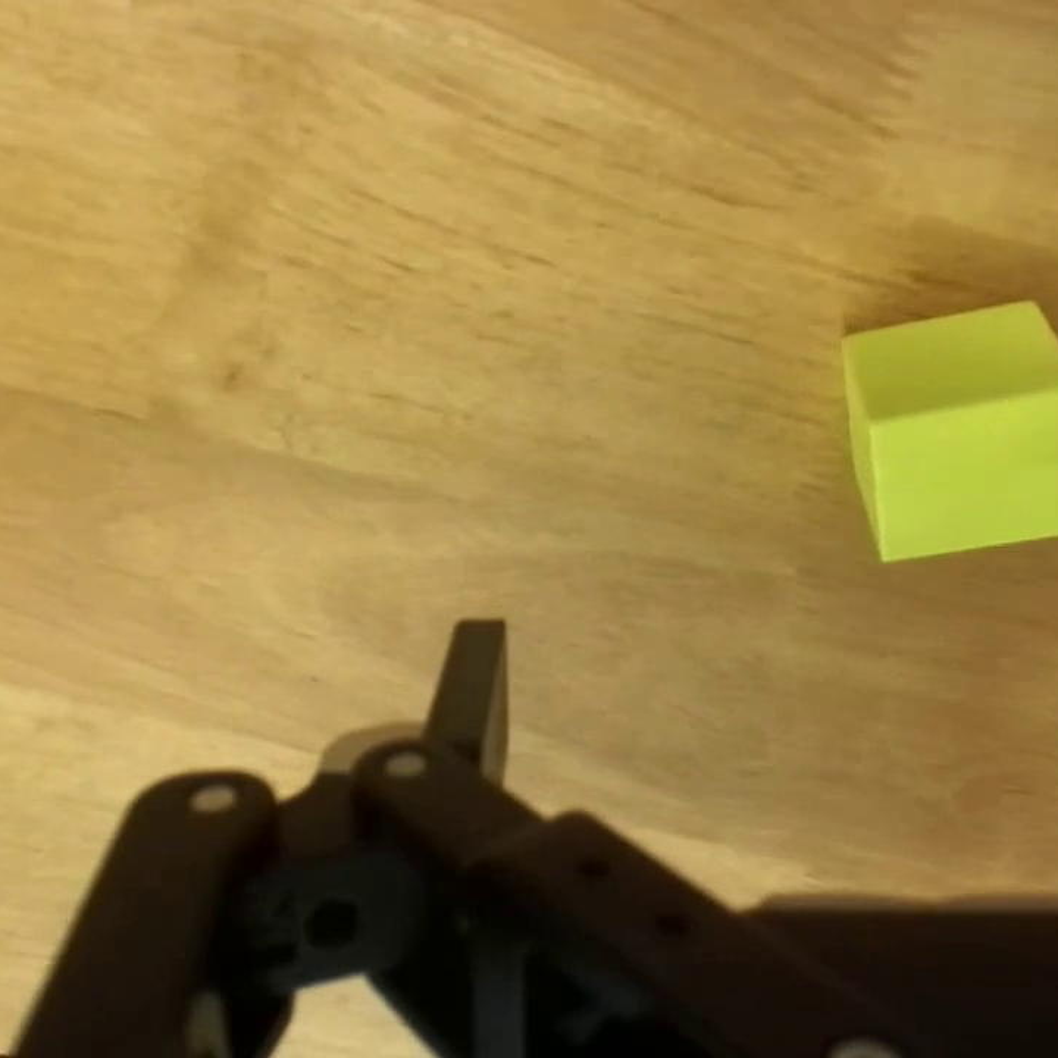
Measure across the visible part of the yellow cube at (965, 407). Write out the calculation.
Physical size ≈ 4.0 cm
Endpoints: (951, 316), (987, 545)
Size in the image = sqrt((987 - 951)^2 + (545 - 316)^2) = 232 px
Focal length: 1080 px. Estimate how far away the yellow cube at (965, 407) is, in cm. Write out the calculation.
Distance = focal length * physical size / size in the image = 1080 * 4.0 / 232 = 18.6 cm
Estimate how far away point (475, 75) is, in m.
0.175
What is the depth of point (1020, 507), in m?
0.179
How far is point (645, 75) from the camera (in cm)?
17.4
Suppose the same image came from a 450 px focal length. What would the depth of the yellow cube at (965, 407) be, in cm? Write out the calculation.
Distance = focal length * physical size / size in the image = 450 * 4.0 / 232 = 7.8 cm
